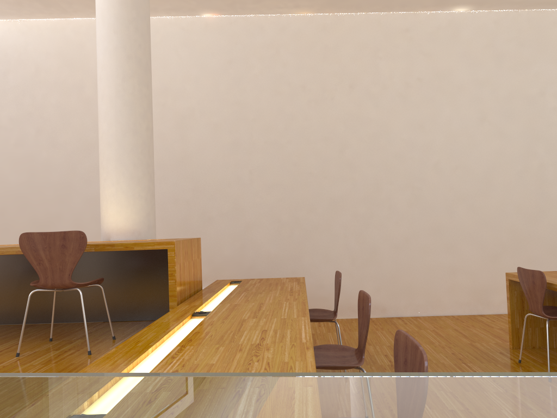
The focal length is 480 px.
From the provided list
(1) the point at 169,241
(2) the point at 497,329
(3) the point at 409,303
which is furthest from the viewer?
(3) the point at 409,303

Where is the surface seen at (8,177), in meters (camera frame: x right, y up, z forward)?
(-3.12, 0.36, 5.56)

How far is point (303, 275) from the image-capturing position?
5383mm

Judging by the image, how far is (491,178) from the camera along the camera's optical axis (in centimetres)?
534

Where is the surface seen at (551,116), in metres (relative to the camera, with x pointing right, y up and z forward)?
(3.02, 1.03, 5.34)

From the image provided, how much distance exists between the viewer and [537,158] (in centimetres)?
532

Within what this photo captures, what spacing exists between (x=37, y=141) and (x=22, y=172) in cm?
39

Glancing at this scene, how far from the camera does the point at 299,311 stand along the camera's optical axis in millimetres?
2481

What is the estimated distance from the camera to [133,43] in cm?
381

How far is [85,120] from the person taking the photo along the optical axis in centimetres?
555

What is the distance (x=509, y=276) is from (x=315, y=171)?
2.34 m

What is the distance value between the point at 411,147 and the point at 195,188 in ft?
8.10

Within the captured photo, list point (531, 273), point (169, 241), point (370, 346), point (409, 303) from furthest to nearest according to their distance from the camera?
point (409, 303) > point (370, 346) > point (531, 273) > point (169, 241)

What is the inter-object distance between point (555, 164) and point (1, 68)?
6388 millimetres

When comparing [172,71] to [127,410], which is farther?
[172,71]

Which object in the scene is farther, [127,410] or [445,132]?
[445,132]

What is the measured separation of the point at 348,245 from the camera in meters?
5.38

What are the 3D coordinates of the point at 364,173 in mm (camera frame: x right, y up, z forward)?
(959, 393, 5397)

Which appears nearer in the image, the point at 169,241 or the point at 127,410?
the point at 127,410

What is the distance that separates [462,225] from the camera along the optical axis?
17.5ft

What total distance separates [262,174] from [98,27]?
2294mm

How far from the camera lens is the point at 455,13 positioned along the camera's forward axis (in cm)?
542

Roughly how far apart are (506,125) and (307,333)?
4.39 metres
